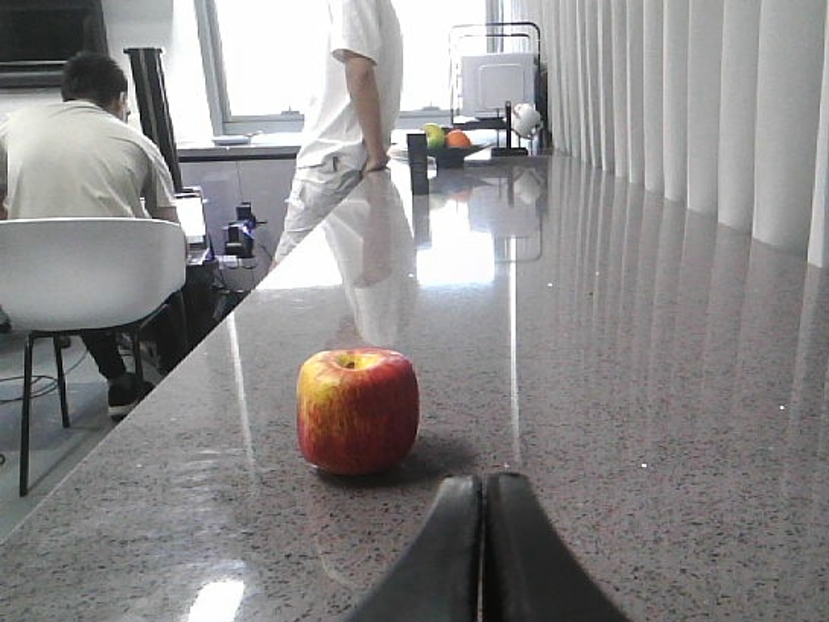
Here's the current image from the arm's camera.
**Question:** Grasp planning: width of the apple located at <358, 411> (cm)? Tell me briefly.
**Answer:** Measured across, the apple located at <358, 411> comes to 6.7 centimeters.

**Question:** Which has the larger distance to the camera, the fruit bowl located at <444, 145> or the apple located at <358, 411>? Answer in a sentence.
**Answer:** Comparing the fruit bowl located at <444, 145> with the apple located at <358, 411>, the object at greater depth is the fruit bowl.

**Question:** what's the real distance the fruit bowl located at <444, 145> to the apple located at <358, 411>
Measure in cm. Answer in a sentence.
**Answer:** The segment joining the fruit bowl located at <444, 145> and the apple located at <358, 411> has a length of 209.8 centimeters.

